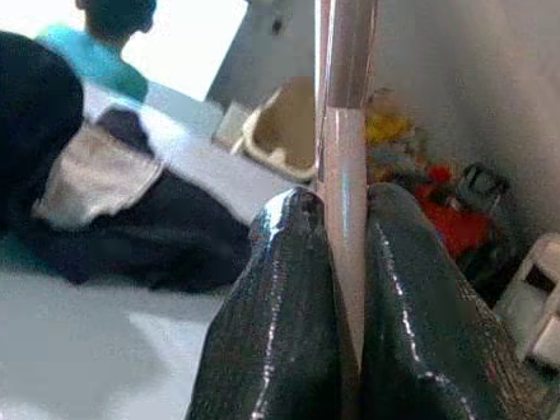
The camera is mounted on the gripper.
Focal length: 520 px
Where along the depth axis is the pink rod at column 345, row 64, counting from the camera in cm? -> 8.9cm
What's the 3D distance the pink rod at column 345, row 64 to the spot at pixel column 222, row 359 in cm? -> 5.4cm
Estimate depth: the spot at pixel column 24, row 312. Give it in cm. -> 26.6cm
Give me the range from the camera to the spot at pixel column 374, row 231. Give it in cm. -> 7.7cm
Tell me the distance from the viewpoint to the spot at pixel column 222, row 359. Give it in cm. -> 6.1cm
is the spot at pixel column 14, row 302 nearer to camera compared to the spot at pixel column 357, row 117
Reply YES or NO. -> NO
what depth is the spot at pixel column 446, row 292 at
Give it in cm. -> 6.5cm
